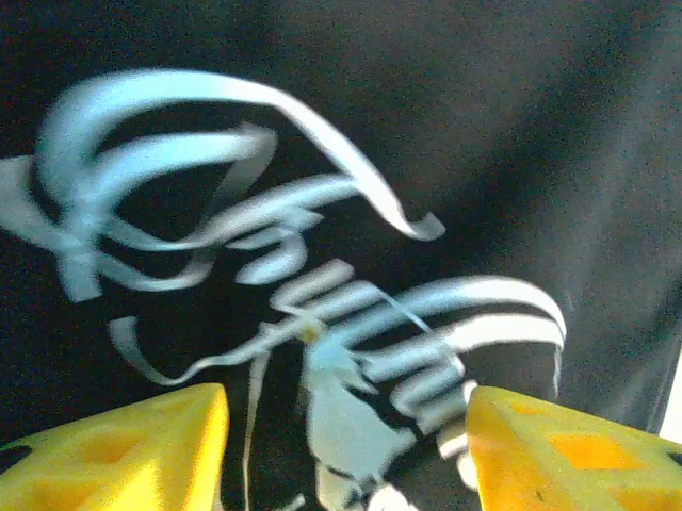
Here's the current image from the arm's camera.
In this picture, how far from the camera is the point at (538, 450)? About 6.3 cm.
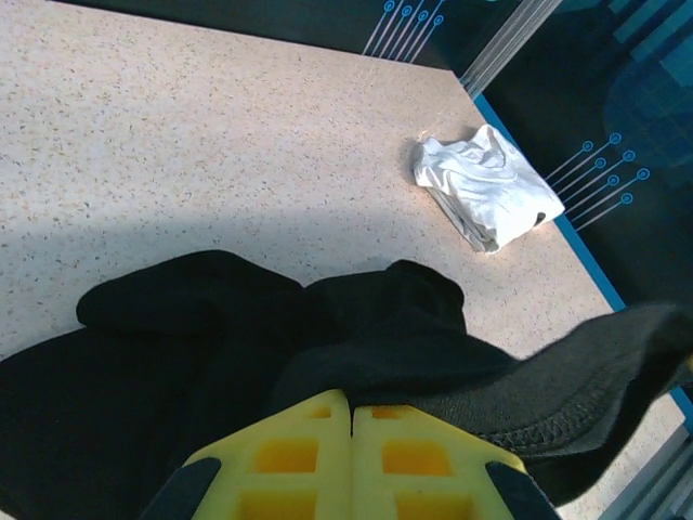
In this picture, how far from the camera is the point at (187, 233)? About 38.0 cm.
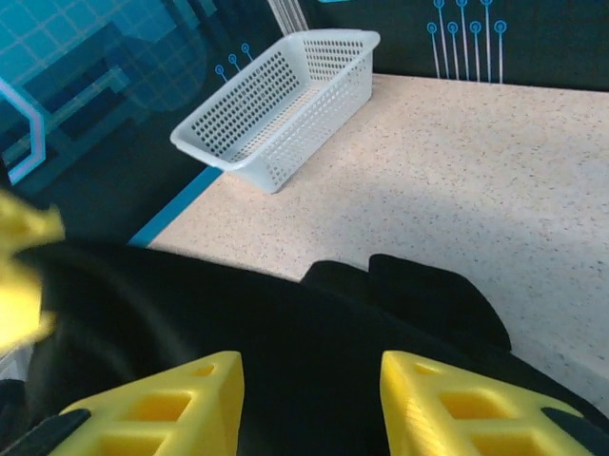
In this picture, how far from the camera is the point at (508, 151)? About 48.2 cm.
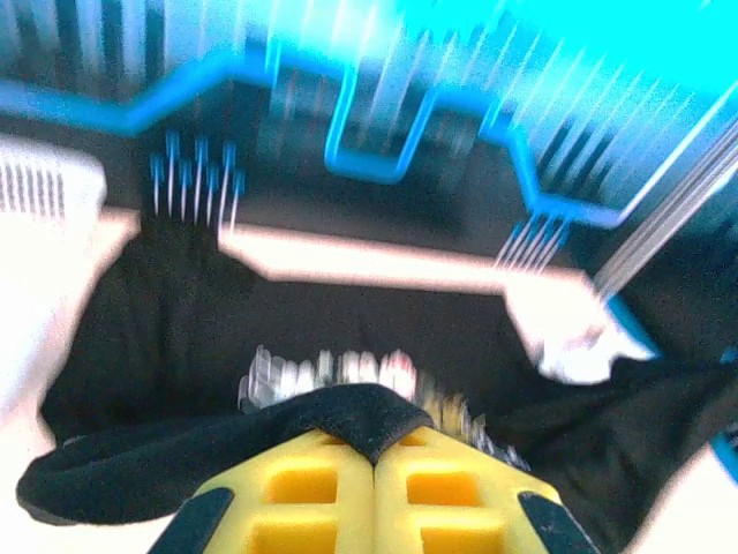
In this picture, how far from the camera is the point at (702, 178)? About 79.0 cm.
